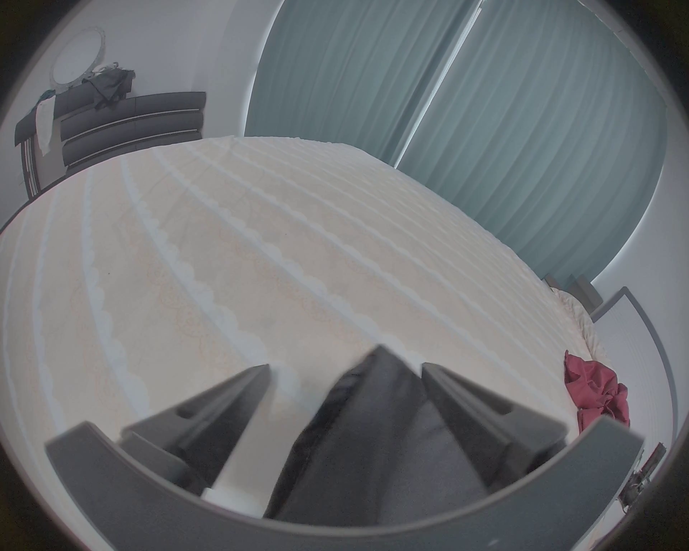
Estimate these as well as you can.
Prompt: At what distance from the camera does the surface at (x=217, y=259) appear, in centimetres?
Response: 14.9cm

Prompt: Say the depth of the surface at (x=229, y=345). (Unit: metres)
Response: 0.108m

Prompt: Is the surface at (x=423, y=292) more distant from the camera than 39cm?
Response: nope

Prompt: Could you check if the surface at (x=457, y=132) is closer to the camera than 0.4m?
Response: nope

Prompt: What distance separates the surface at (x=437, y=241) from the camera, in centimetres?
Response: 37.3cm

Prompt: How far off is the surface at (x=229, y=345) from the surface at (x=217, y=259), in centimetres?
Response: 8.3cm

